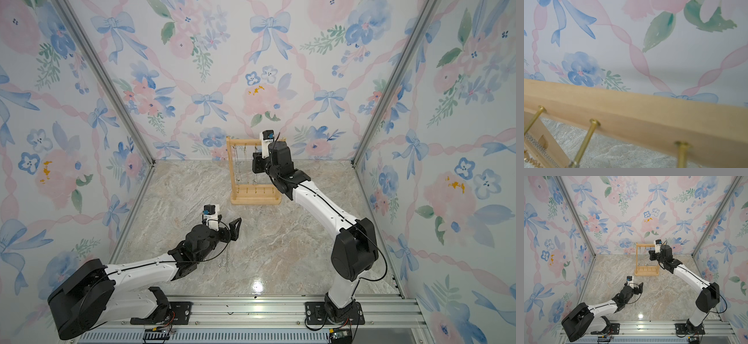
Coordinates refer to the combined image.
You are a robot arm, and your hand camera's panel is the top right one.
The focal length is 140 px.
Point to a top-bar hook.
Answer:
(584, 147)

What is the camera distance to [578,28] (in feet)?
1.195

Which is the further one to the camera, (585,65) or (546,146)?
(585,65)

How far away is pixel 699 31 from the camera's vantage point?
1.091 feet

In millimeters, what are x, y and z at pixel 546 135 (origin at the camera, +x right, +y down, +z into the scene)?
(-113, 62, 157)

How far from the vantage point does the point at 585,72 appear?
45.6 cm

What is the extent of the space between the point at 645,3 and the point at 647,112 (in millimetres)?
294

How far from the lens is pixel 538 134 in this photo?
14.4 centimetres

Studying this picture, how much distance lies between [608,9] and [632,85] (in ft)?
0.686

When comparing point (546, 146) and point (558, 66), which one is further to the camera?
point (558, 66)

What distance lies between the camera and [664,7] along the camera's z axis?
1.030ft

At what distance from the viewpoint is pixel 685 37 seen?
1.127 ft

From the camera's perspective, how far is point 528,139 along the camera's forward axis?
0.129m

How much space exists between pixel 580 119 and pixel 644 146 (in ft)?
0.117

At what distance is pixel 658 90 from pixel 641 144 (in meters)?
0.375

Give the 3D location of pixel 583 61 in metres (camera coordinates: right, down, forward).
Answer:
(-0.165, -0.066, 0.431)

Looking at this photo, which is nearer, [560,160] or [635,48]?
[560,160]

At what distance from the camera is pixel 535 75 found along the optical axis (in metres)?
0.524
